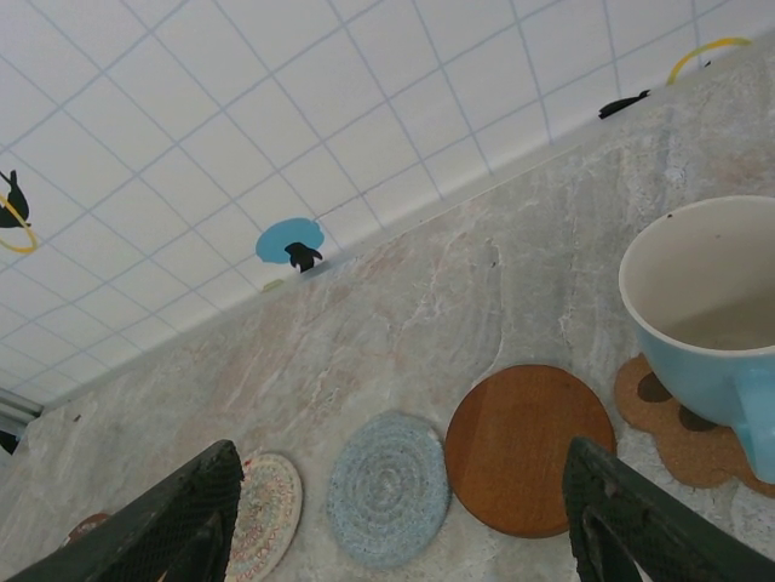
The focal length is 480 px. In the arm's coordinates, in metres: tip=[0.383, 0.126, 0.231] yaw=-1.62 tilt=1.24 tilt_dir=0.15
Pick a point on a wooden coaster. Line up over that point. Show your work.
Wooden coaster: at (527, 449)
Spot straight below the gripper: below the image
Gap right in the image: about -0.029 m
Gap up in the image: about 0.089 m
Image right, in the arm's axes = (cos(yaw), sin(yaw)) = (cos(-1.62), sin(-1.62)) = (-0.049, -0.999)
Image up, in the arm's axes = (-sin(yaw), cos(yaw)) = (0.999, -0.049)
Move = gap right * image right + gap up * image up = -0.029 * (-0.049, -0.999) + 0.089 * (0.999, -0.049) = (0.090, 0.025) m
Target = tip + move = (0.383, 0.126) + (0.090, 0.025) = (0.473, 0.151) m
Length of the move = sqrt(0.090^2 + 0.025^2) = 0.093 m
Lined up already (within 0.02 m)? 0.093 >= 0.02, so no
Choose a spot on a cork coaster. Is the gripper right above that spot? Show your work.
Cork coaster: at (678, 439)
Spot straight below the gripper: below the image
Gap right in the image: about 0.054 m
Gap up in the image: about 0.078 m
Image right, in the arm's axes = (cos(yaw), sin(yaw)) = (cos(-1.62), sin(-1.62)) = (-0.049, -0.999)
Image up, in the arm's axes = (-sin(yaw), cos(yaw)) = (0.999, -0.049)
Move = gap right * image right + gap up * image up = 0.054 * (-0.049, -0.999) + 0.078 * (0.999, -0.049) = (0.075, -0.058) m
Target = tip + move = (0.383, 0.126) + (0.075, -0.058) = (0.458, 0.068) m
Length of the move = sqrt(0.075^2 + (-0.058)^2) = 0.095 m
Lined up (within 0.02 m)? 0.095 >= 0.02, so no
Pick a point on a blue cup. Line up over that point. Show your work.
Blue cup: at (709, 309)
Spot straight below the gripper: below the image
Gap right in the image: about 0.093 m
Gap up in the image: about 0.130 m
Image right, in the arm's axes = (cos(yaw), sin(yaw)) = (cos(-1.62), sin(-1.62)) = (-0.049, -0.999)
Image up, in the arm's axes = (-sin(yaw), cos(yaw)) = (0.999, -0.049)
Move = gap right * image right + gap up * image up = 0.093 * (-0.049, -0.999) + 0.130 * (0.999, -0.049) = (0.125, -0.099) m
Target = tip + move = (0.383, 0.126) + (0.125, -0.099) = (0.508, 0.027) m
Length of the move = sqrt(0.125^2 + (-0.099)^2) = 0.159 m
Lined up already (within 0.02 m)? 0.159 >= 0.02, so no
